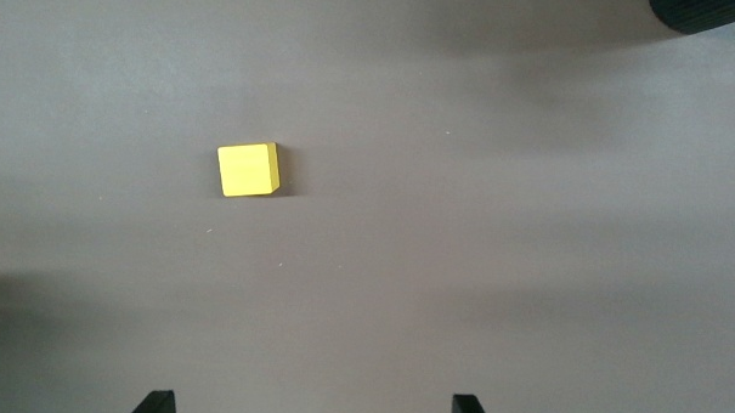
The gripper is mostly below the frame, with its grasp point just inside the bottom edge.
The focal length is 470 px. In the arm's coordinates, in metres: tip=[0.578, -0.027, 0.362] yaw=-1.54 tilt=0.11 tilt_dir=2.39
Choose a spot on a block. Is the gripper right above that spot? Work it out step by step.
Block: at (250, 170)
Going straight down, the gripper lands at: (361, 226)
Offset right in the image ≈ -0.106 m
Offset up in the image ≈ 0.064 m
Image right, in the arm's axes = (cos(yaw), sin(yaw)) = (cos(-1.54), sin(-1.54)) = (0.031, -1.000)
Image up, in the arm's axes = (-sin(yaw), cos(yaw)) = (1.000, 0.031)
Move = offset right × image right + offset up × image up = -0.106 × (0.031, -1.000) + 0.064 × (1.000, 0.031) = (0.061, 0.108) m
Goal = tip + move = (0.578, -0.027) + (0.061, 0.108) = (0.639, 0.081) m
Length of the move = √(0.061² + 0.108²) = 0.124 m
Lined up (within 0.02 m)? 0.124 ≥ 0.02, so no
